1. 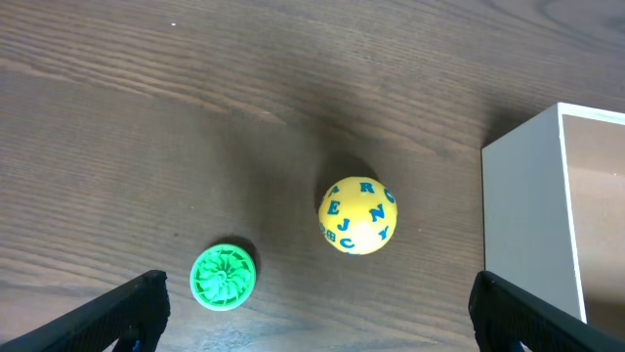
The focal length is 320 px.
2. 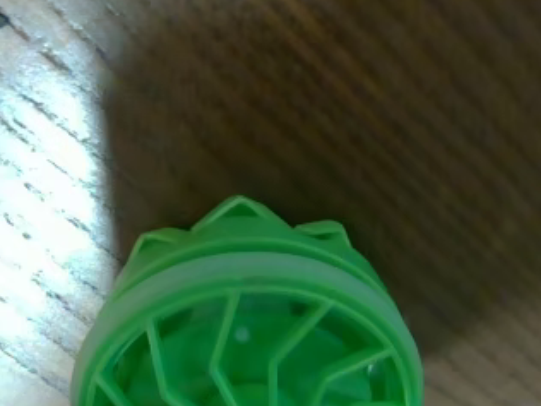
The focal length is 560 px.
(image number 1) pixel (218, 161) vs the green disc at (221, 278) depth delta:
53mm
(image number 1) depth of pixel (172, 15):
351mm
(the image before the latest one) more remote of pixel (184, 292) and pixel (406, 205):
pixel (406, 205)
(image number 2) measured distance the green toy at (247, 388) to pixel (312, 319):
13mm
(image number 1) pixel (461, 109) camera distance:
356mm
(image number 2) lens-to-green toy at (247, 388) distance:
77mm
